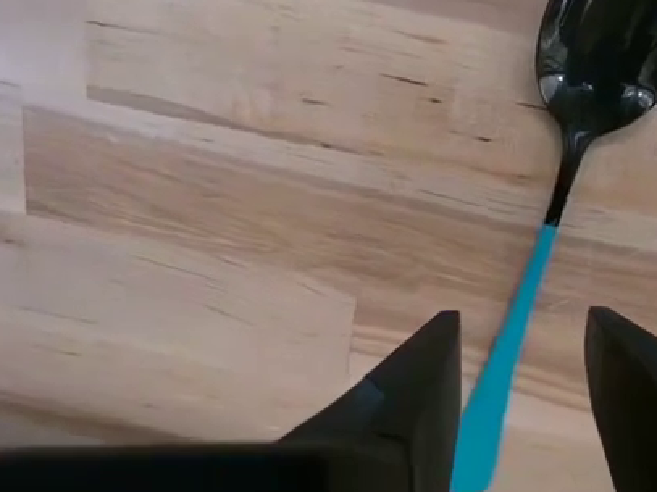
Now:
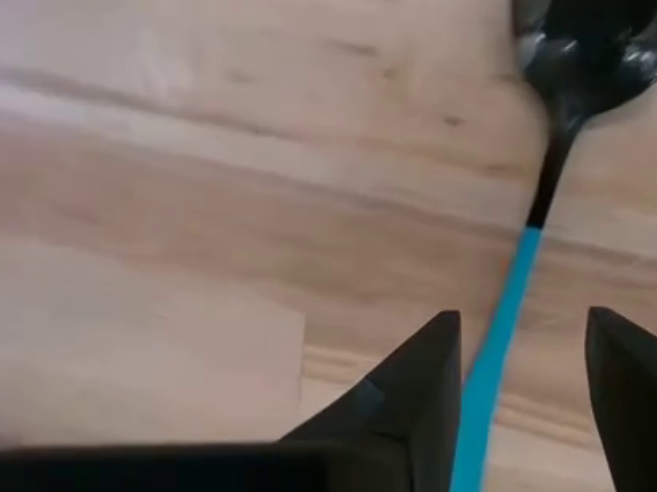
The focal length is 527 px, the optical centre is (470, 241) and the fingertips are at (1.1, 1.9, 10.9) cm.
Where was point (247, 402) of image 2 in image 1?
[301, 375]
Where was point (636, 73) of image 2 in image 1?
[633, 106]
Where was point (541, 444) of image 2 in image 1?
[555, 409]
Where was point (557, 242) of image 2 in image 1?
[569, 238]
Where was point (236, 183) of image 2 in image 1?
[302, 187]
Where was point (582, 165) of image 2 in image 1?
[588, 176]
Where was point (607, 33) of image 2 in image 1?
[611, 75]
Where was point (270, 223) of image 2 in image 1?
[328, 220]
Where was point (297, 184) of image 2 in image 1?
[353, 188]
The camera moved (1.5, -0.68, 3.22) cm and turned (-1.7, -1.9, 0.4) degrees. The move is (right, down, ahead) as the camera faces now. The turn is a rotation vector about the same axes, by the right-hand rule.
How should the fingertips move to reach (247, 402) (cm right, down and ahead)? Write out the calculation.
In image 1: (301, 375)
Lens distortion: small
With the camera's turn undone = (301, 375) rotated by (1.7, 1.9, -0.4) degrees = (322, 358)
Shift in x = 322 - 247 = 75 px
Pixels from centre = 322 - 470 = -148 px
Depth = (focal length * move right - pixels from centre * move ahead) / shift = (527 * 1.5 - (-148) * 3.22) / 75 = (790.5 - (-476.56)) / 75 = 1267.06 / 75 = 16.9 cm
Right of the camera = (x - centre x) * depth / focal length = (247 - 470) * 16.9 / 527 = -7.2 cm
Down from the camera = (y - centre y) * depth / focal length = (402 - 241) * 16.9 / 527 = 5.2 cm
From the fingertips = (right, down, depth) - fingertips = (-7.2, 5.2, 16.9) - (1.1, 1.9, 10.9) = (-8.3, 3.3, 6.0) cm
Would closing now pinch that exact spot? no
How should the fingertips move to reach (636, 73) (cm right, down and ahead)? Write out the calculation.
In image 1: (633, 106)
Lens distortion: small
With the camera's turn undone = (633, 106) rotated by (1.7, 1.9, -0.4) degrees = (653, 86)
Shift in x = 653 - 636 = 17 px
Pixels from centre = 653 - 470 = 183 px
Depth = (focal length * move right - pixels from centre * move ahead) / shift = (527 * 1.5 - 183 * 3.22) / 17 = (790.5 - 589.26) / 17 = 201.24 / 17 = 11.8 cm
Right of the camera = (x - centre x) * depth / focal length = (636 - 470) * 11.8 / 527 = 3.7 cm
Down from the camera = (y - centre y) * depth / focal length = (73 - 241) * 11.8 / 527 = -3.8 cm
From the fingertips = (right, down, depth) - fingertips = (3.7, -3.8, 11.8) - (1.1, 1.9, 10.9) = (2.6, -5.7, 0.9) cm
Would closing now pinch that exact spot? no
